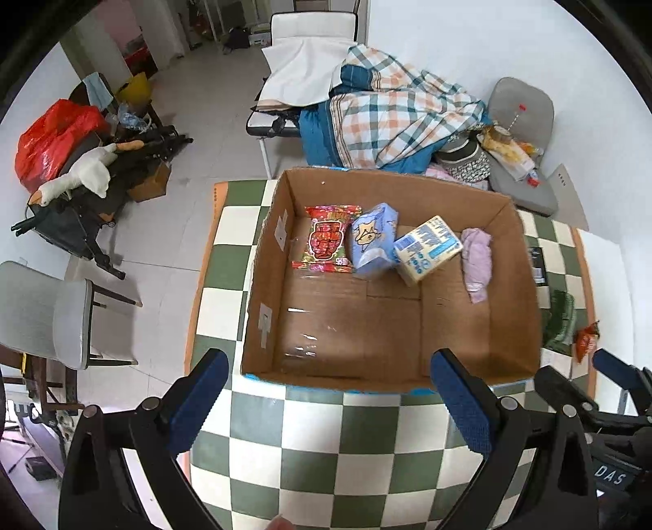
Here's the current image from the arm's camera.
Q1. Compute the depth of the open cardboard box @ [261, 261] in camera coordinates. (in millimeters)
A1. 260 mm.

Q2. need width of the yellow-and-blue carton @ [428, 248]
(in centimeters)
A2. 6.1 cm.

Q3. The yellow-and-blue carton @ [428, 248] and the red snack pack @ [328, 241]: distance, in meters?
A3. 0.133 m.

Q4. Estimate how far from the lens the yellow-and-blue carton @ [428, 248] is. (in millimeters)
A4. 308 mm.

